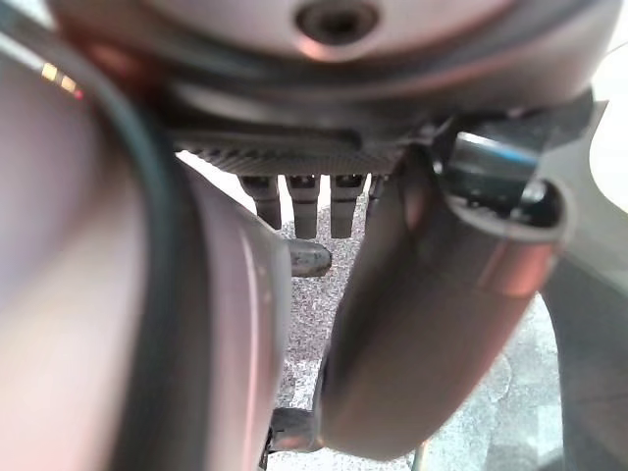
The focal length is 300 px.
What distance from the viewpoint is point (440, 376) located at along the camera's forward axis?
6.7 centimetres

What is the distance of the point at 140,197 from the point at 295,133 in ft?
0.115

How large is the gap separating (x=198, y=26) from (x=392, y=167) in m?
0.043

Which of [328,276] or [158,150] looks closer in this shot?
[158,150]

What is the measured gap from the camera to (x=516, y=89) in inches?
1.91

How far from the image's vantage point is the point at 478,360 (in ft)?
0.212

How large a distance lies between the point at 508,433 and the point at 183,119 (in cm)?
80.2

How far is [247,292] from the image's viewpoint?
0.086 metres

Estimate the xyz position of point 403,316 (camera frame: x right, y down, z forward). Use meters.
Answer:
(0.016, 0.014, 0.062)

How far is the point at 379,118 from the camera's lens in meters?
0.056

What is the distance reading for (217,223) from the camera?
8.1 cm

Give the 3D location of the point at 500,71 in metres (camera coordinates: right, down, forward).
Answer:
(0.027, -0.028, 0.046)

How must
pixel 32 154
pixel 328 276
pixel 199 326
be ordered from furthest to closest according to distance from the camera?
pixel 328 276, pixel 199 326, pixel 32 154

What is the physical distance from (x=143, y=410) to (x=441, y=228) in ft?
0.221

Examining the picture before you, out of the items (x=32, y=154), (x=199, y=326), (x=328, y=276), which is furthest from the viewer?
(x=328, y=276)

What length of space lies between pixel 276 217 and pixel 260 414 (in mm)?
94

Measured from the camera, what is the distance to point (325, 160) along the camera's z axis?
0.240 feet

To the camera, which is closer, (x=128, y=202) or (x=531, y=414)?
(x=128, y=202)

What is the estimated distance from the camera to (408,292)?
0.060m

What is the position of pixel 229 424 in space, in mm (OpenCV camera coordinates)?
(-25, 43, 74)

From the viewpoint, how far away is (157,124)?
61mm

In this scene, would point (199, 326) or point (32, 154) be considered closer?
point (32, 154)
